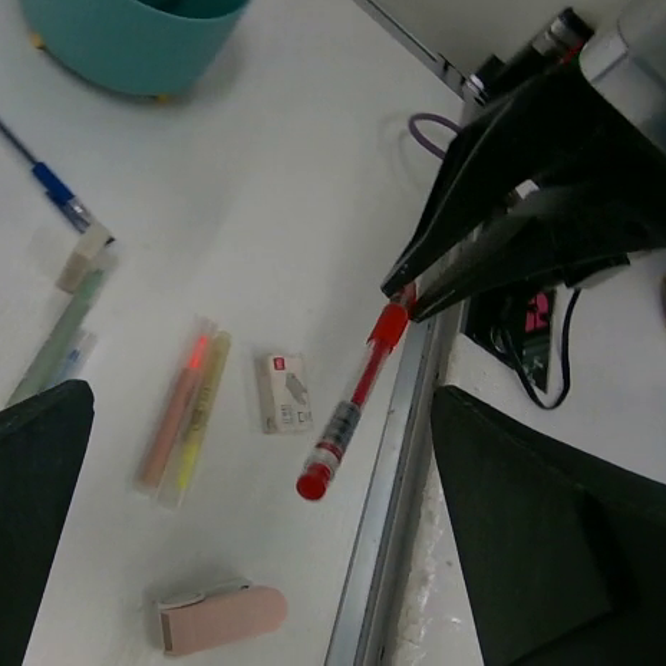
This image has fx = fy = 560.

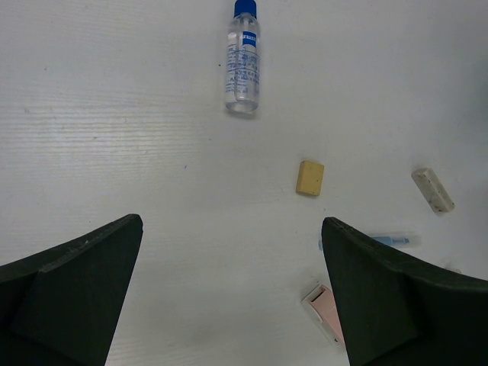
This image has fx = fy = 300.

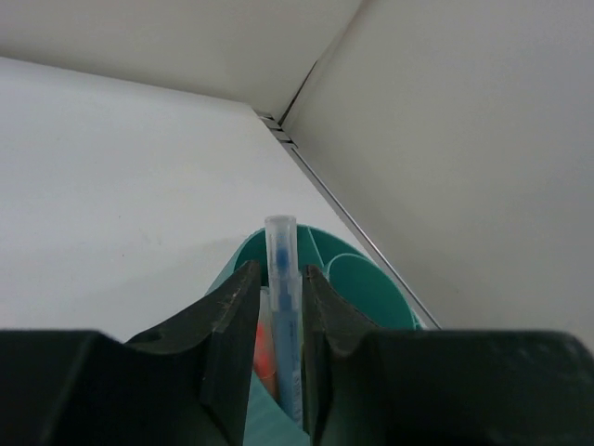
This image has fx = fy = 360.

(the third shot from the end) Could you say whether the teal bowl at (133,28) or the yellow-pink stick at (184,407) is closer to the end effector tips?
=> the yellow-pink stick
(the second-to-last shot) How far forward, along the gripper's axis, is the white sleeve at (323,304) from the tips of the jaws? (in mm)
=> around 8mm
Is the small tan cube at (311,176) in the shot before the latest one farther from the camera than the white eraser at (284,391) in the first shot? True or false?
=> false
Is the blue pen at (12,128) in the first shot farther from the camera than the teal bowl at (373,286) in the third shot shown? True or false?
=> true
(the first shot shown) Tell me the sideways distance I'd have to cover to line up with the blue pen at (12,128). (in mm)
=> 165mm to the left
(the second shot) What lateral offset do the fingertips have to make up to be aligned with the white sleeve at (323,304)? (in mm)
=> 81mm to the right
